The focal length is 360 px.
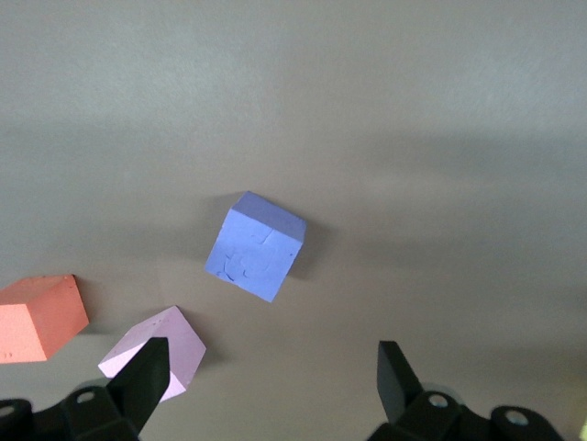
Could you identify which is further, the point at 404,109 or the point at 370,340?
the point at 370,340

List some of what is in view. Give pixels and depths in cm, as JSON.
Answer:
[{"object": "loose orange cube", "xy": [41, 317], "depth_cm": 32.2}, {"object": "pale pink cube", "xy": [182, 345], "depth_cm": 34.7}, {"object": "loose purple cube", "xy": [255, 246], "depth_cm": 27.8}]

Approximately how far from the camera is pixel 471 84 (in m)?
0.288

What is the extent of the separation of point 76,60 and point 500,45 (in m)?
0.350

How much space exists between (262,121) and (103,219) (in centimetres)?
18.3

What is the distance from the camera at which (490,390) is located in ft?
1.230

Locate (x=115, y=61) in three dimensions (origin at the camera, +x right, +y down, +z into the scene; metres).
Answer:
(-0.154, -0.139, 0.300)

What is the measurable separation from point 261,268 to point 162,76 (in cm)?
18.3

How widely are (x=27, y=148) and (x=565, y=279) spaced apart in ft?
1.702

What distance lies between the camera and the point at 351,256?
0.339m

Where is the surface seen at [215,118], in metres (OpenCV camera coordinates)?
(-0.071, -0.092, 0.309)

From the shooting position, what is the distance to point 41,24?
0.966 ft

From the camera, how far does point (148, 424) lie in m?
0.420

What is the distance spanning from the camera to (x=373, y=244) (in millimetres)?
334

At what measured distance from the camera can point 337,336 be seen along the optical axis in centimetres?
36.7

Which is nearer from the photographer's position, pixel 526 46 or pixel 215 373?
pixel 526 46

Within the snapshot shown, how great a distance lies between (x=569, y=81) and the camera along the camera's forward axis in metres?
0.283

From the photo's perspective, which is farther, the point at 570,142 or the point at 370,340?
the point at 370,340
